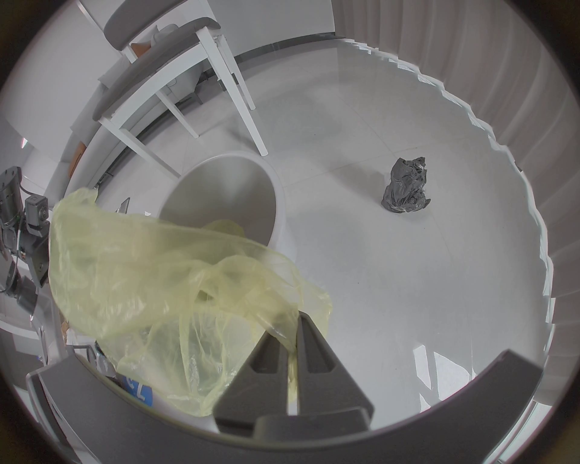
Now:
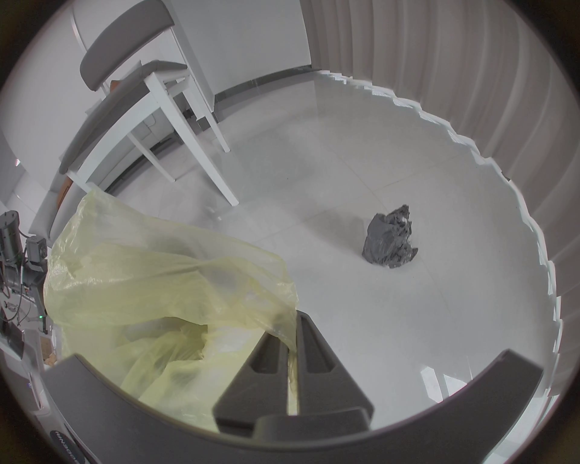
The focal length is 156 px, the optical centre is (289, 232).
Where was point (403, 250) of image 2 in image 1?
[419, 194]
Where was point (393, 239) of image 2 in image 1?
[411, 181]
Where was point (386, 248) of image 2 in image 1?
[405, 189]
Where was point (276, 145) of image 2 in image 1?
[302, 105]
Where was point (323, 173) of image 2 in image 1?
[348, 133]
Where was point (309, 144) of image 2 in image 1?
[335, 106]
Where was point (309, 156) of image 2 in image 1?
[335, 117]
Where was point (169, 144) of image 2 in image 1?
[189, 103]
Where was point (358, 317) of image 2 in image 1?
[375, 255]
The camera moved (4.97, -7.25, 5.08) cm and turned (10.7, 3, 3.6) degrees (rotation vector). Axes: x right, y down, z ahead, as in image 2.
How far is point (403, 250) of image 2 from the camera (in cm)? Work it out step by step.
Same point in image 1: (419, 194)
Lens distortion: too large to triangulate
Estimated depth ≈ 22.4 cm
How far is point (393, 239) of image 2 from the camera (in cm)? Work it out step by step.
Same point in image 1: (411, 181)
Lens distortion: too large to triangulate
Estimated depth ≈ 21.8 cm
